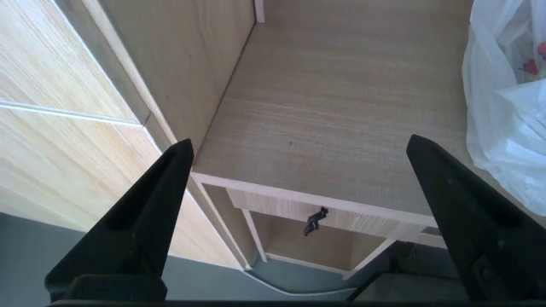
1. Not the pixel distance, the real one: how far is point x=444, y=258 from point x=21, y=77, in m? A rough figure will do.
1.15 m
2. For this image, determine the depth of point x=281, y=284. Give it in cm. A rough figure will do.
93 cm
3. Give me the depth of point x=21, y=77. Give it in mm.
237 mm
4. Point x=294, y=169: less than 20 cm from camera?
No
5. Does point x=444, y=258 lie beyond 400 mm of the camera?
Yes
